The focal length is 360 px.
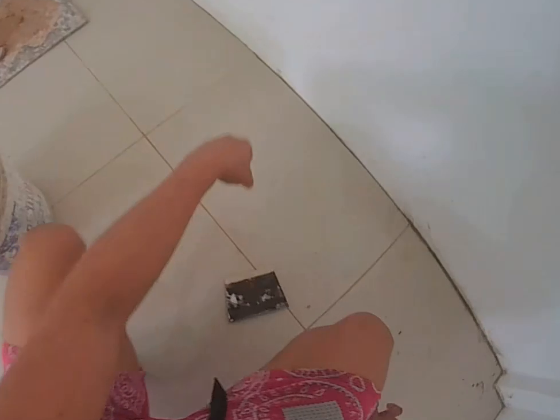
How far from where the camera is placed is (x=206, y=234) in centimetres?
78.9

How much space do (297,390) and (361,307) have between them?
426 mm

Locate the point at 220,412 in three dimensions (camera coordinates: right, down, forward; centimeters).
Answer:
(-5.9, 26.0, 39.8)

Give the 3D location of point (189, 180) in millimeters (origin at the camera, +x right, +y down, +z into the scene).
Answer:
(-103, -33, 394)

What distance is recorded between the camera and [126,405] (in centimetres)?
38.9

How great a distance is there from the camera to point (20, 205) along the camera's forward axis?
0.534 metres

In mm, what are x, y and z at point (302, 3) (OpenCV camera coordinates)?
(101, -581, 900)

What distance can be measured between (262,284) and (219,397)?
0.349 metres

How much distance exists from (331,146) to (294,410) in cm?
65.1

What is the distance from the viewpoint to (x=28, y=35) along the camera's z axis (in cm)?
79.6

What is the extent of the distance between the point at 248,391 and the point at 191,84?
72.0 cm

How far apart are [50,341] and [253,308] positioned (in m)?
0.571

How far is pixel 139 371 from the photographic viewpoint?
43.4 centimetres

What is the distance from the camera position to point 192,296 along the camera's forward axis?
0.750 m

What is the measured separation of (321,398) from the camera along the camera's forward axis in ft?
1.321

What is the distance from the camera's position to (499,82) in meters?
0.960

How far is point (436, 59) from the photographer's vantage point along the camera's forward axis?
38.55 inches
